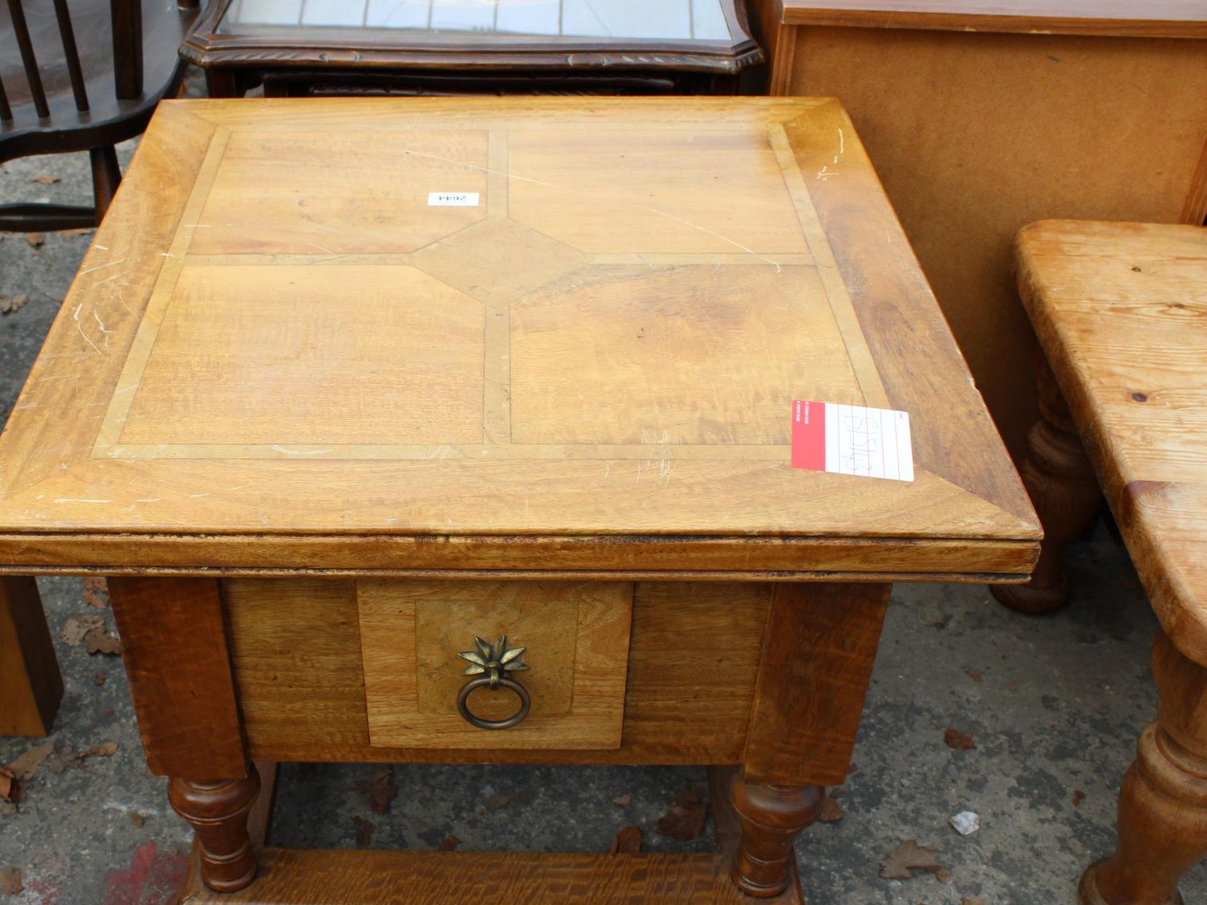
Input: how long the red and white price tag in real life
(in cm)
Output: 7.0 centimeters
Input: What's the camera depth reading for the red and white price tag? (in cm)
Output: 97.5 centimeters
